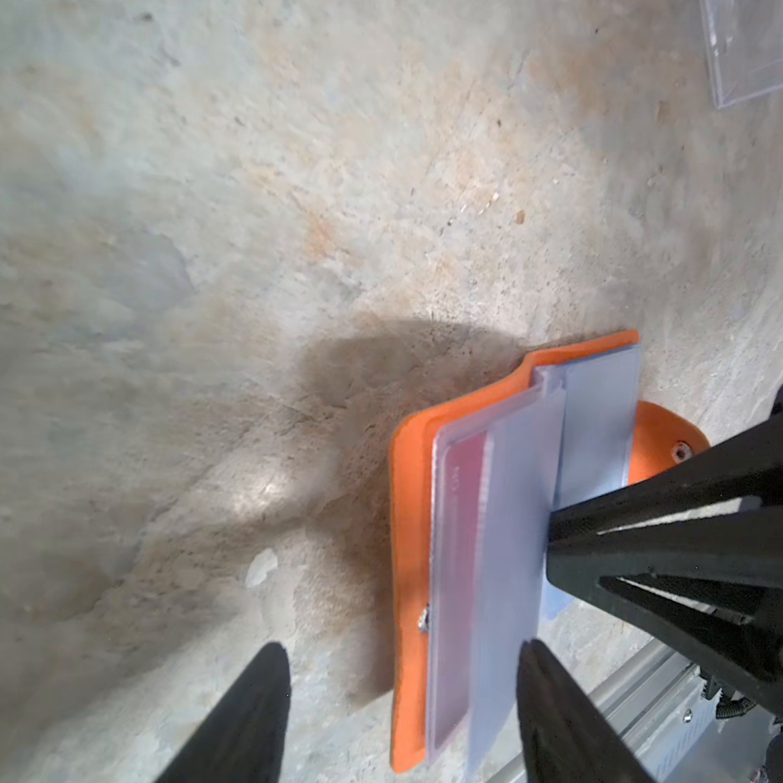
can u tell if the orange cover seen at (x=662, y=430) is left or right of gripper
Right.
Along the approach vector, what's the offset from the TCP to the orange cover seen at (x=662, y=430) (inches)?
4.1 inches.
